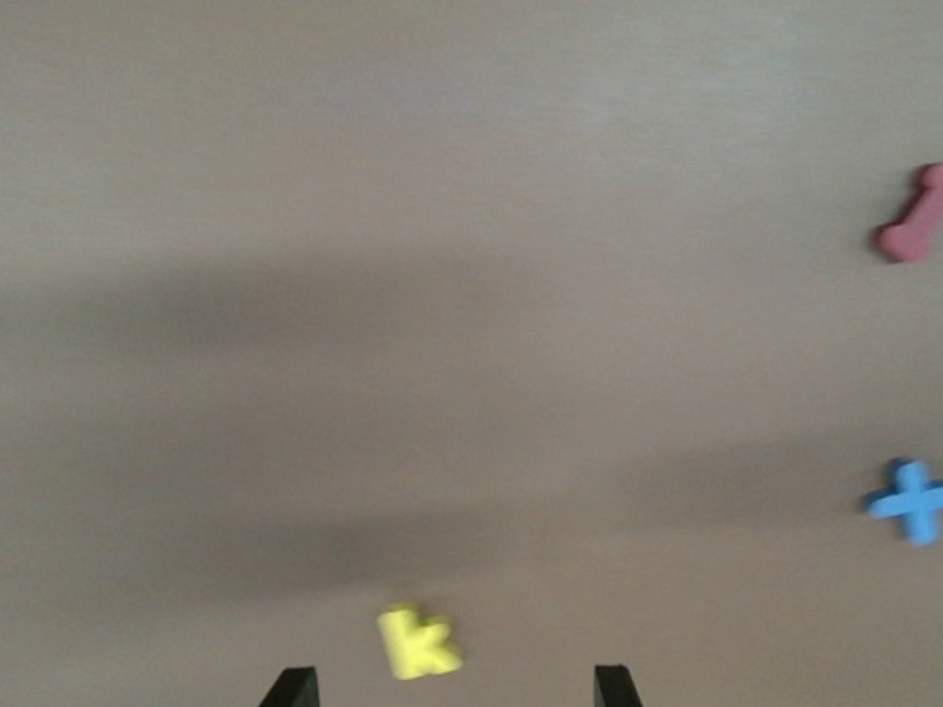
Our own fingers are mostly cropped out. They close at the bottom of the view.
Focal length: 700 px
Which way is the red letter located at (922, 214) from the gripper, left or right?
From what I can see, right.
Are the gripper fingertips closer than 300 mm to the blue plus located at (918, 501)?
yes
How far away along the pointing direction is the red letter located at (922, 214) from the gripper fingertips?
Looks like 101 mm.
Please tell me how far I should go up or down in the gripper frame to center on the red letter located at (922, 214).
You'd move 129 mm up.
